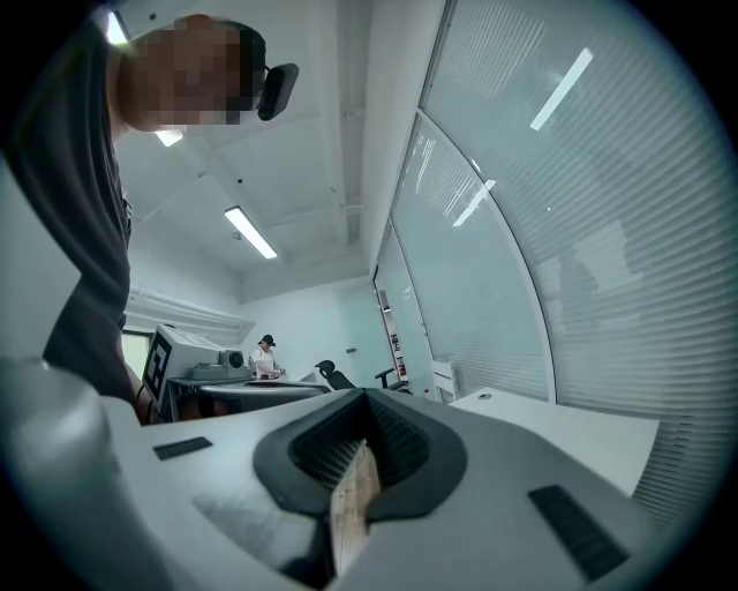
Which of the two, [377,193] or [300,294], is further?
[300,294]

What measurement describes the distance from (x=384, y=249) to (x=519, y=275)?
1803 millimetres

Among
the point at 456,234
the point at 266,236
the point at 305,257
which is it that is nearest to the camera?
the point at 456,234

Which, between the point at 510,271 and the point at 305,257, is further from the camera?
the point at 305,257

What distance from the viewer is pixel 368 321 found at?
332.1 centimetres

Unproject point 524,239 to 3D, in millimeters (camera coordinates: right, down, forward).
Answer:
(543, -197, 480)

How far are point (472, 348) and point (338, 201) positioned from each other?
260.9cm

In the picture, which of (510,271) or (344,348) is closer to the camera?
(510,271)

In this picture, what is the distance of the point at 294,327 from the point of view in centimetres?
319.3

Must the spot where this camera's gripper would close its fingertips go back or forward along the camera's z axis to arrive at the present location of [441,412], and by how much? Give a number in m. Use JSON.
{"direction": "back", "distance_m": 0.033}

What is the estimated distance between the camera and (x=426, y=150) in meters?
0.845

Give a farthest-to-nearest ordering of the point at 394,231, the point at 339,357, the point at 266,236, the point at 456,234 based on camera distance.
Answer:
the point at 339,357
the point at 266,236
the point at 394,231
the point at 456,234

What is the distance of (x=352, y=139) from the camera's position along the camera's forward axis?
1714 millimetres

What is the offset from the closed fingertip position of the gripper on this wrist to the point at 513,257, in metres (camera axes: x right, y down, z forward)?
(0.549, -0.194, 0.433)

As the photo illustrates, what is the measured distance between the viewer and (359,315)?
3337mm

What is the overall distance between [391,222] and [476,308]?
1265mm

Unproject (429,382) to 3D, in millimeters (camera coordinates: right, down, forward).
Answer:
(581, 849, 1544)

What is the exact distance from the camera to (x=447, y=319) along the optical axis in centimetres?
109.2

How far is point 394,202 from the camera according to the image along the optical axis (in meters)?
1.517

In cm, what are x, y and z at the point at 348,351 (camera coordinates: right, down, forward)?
(-38.5, 103.3, 310.9)

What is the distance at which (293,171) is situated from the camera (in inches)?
73.00

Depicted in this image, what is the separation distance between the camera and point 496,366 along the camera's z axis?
0.702m

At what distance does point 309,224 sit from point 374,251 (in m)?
1.313

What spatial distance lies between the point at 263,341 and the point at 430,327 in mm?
2641

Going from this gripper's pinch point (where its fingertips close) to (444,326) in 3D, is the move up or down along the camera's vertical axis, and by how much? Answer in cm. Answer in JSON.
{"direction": "down", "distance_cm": 16.1}

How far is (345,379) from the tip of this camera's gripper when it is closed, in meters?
1.815

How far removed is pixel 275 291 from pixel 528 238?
3.826m
